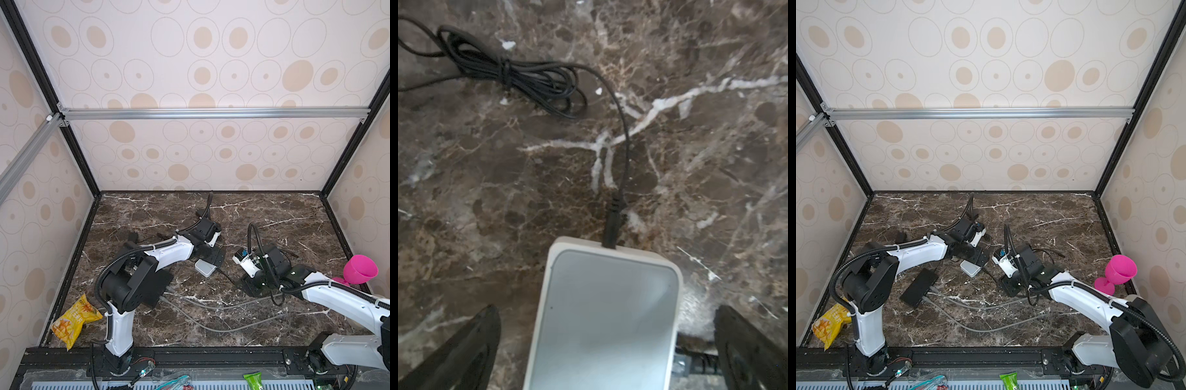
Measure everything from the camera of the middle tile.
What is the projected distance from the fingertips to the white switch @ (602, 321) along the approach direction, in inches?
It's 0.3in.
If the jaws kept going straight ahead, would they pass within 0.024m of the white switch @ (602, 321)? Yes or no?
Yes.
